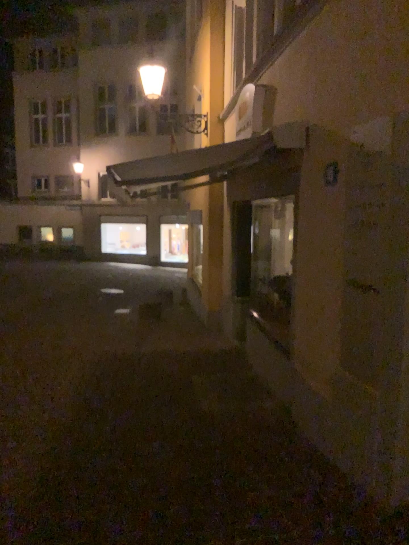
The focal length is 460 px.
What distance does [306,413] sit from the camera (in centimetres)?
373

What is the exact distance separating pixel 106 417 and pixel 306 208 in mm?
2514

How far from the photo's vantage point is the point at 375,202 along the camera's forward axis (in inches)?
108

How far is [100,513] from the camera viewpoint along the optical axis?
2.68 m

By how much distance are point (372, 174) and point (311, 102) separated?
1133 millimetres

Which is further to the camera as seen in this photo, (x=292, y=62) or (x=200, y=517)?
(x=292, y=62)

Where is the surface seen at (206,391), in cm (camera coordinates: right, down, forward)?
(3, 127, 463)

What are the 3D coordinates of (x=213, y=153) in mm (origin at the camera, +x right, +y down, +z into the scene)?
(88, -1062, 4289)

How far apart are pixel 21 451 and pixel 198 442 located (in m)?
1.33

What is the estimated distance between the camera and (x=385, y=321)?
2678 mm

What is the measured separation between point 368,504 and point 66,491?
1.84 m

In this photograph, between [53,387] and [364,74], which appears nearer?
[364,74]

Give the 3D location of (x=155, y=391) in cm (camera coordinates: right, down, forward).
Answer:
(-49, 128, 467)

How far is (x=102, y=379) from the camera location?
4.93 m

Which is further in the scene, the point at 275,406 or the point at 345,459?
the point at 275,406

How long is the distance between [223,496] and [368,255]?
1729mm

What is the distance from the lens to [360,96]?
9.34 feet

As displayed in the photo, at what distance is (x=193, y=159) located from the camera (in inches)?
172

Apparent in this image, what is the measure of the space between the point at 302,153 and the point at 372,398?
1.97 m

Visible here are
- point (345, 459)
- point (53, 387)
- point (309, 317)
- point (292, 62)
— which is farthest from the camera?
point (53, 387)

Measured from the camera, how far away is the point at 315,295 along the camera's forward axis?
3.66m

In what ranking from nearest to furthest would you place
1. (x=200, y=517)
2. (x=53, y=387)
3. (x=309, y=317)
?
(x=200, y=517) < (x=309, y=317) < (x=53, y=387)

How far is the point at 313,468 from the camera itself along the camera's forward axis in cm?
309
